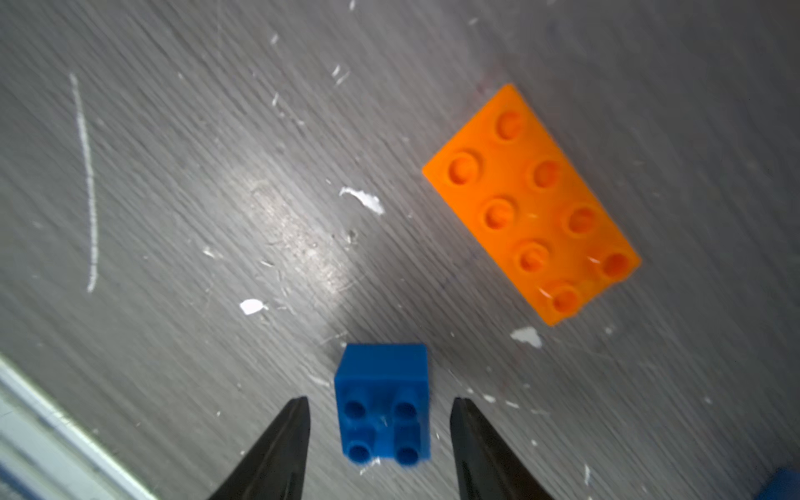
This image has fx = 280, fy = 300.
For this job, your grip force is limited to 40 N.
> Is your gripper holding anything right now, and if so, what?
No, the gripper is open and isn't holding anything.
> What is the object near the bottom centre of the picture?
a small blue toy brick
> Would you mind estimating how wide the blue brick located at (x=382, y=407) is? Roughly is fine.
approx. 3 cm
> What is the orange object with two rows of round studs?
a toy building brick
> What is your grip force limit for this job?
40 N
> The blue brick located at (x=382, y=407) to the orange brick located at (x=532, y=203), how far? Roughly is fine.
approx. 7 cm
> Please tell me how long the orange brick located at (x=532, y=203) is. Roughly is fine.
approx. 6 cm
